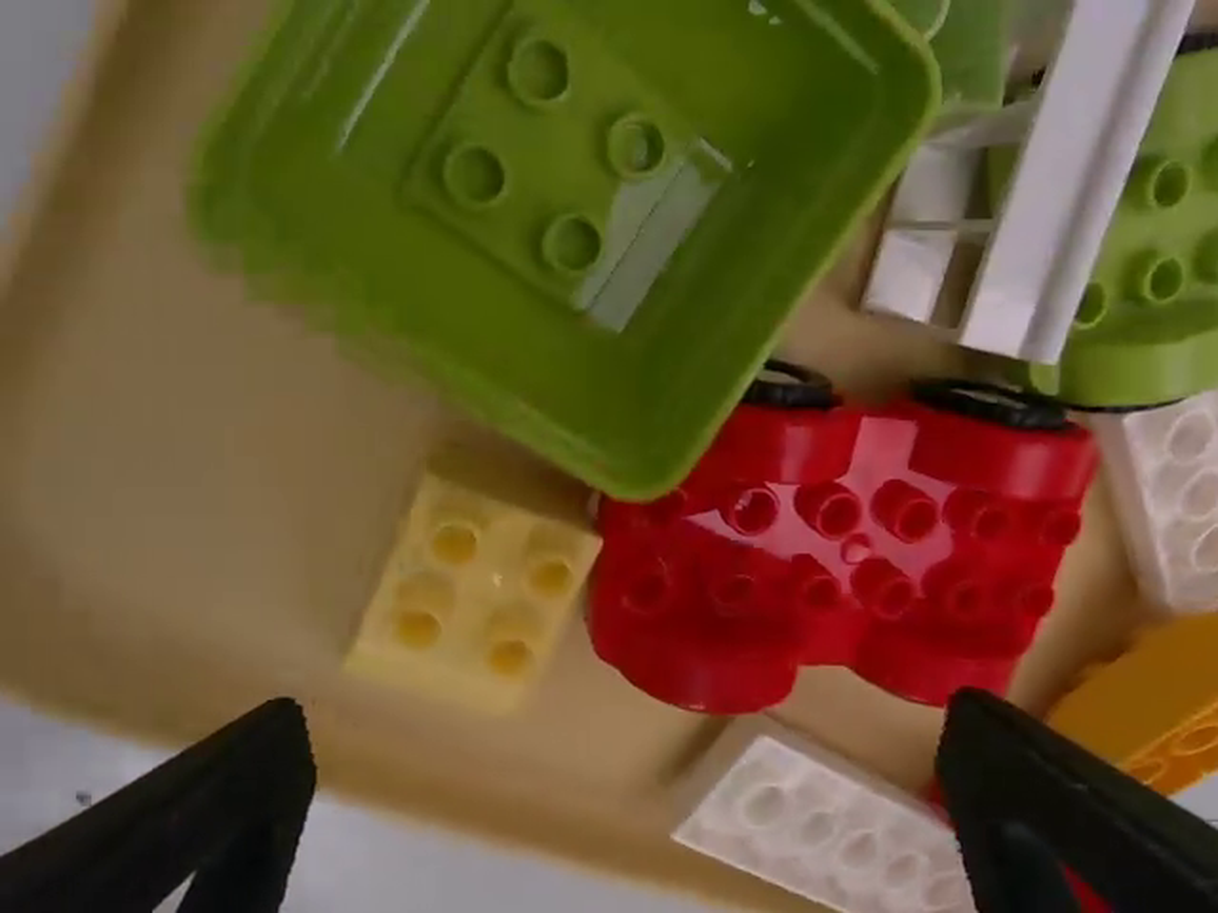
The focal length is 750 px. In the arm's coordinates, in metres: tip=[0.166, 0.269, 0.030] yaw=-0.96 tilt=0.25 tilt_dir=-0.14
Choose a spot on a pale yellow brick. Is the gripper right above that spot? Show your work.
Pale yellow brick: pixel (478, 590)
Spot straight below the gripper: (584, 581)
Gap right in the picture ≈ -0.020 m
Gap up in the picture ≈ -0.001 m
Picture right, in the arm's axes = (cos(yaw), sin(yaw)) = (cos(-0.96), sin(-0.96)) = (0.574, -0.819)
Picture up, in the arm's axes = (-sin(yaw), cos(yaw)) = (0.819, 0.574)
Move = gap right × picture right + gap up × picture up = -0.020 × (0.574, -0.819) + (-0.001) × (0.819, 0.574) = (-0.012, 0.016) m
Target = tip + move = (0.166, 0.269) + (-0.012, 0.016) = (0.154, 0.285) m
Length of the move = √((-0.012)² + 0.016²) = 0.02000 m
Lined up (within 0.02 m)? 0.02000 ≥ 0.02, so no
